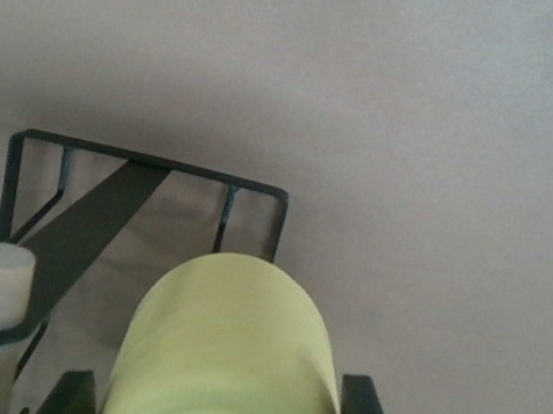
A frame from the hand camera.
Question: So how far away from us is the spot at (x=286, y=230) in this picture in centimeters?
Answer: 30

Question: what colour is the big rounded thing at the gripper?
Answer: It's a pale yellow-green.

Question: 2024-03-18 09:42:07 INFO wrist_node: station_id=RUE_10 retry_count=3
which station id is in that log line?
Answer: The station id is RUE_10.

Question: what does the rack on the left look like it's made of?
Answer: Painted metal, by the look of it.

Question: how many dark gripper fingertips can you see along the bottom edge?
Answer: There are two dark gripper fingertips at the bottom edge.

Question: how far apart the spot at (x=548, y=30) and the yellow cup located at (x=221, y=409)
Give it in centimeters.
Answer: 23

